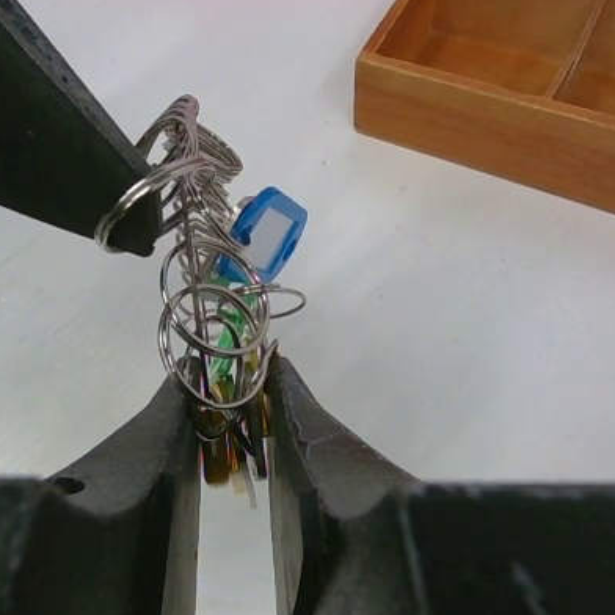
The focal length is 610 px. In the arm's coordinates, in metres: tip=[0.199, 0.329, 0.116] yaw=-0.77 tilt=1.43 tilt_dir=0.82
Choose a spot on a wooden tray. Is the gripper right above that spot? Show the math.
Wooden tray: pixel (595, 93)
Going straight down, the gripper lands at: (237, 367)
Gap right in the image ≈ 0.170 m
Gap up in the image ≈ 0.188 m
Image right, in the arm's axes = (cos(yaw), sin(yaw)) = (cos(-0.77), sin(-0.77)) = (0.718, -0.696)
Image up, in the arm's axes = (-sin(yaw), cos(yaw)) = (0.696, 0.718)
Move = gap right × image right + gap up × image up = 0.170 × (0.718, -0.696) + 0.188 × (0.696, 0.718) = (0.253, 0.017) m
Goal = tip + move = (0.199, 0.329) + (0.253, 0.017) = (0.452, 0.346) m
Length of the move = √(0.253² + 0.017²) = 0.254 m
Lined up (within 0.02 m)? 0.254 ≥ 0.02, so no
